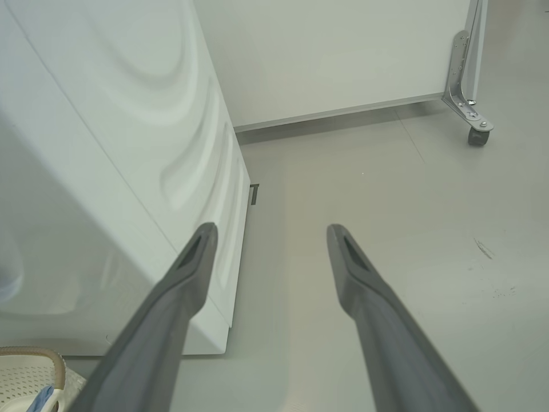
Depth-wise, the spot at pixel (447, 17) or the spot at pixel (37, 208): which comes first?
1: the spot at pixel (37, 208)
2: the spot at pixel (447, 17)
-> 1
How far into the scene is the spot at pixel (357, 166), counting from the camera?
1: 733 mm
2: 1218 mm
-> 1
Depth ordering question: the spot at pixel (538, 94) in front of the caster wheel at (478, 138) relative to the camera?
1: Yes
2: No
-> 2
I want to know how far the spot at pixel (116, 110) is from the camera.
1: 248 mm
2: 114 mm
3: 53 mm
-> 1
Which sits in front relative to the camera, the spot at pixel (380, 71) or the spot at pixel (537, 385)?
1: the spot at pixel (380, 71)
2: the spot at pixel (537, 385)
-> 2
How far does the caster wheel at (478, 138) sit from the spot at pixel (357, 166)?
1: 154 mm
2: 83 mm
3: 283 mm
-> 3
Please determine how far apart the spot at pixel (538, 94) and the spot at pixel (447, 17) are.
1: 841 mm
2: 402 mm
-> 2
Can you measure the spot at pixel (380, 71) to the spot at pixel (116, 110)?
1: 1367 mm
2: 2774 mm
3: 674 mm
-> 3
